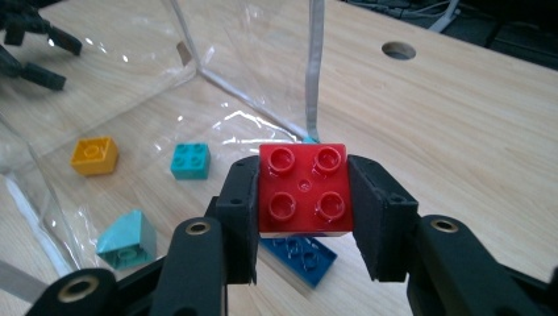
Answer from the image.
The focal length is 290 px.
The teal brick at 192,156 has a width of 1.3 in.
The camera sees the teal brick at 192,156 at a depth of 10.9 in.
